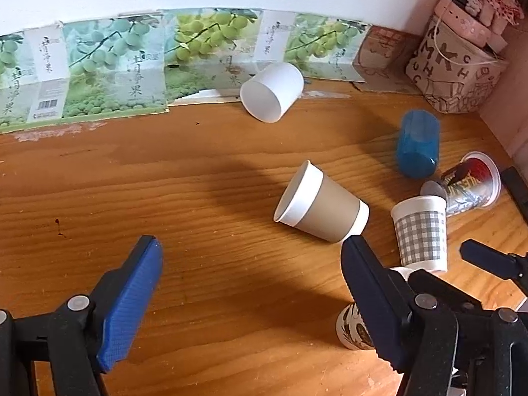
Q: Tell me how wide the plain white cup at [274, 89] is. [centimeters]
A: 6.2 cm
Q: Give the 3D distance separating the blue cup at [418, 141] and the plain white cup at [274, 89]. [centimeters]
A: 21.8 cm
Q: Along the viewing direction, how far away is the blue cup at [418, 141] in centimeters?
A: 39.0 cm
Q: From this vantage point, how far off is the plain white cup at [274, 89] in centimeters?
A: 38.6 cm
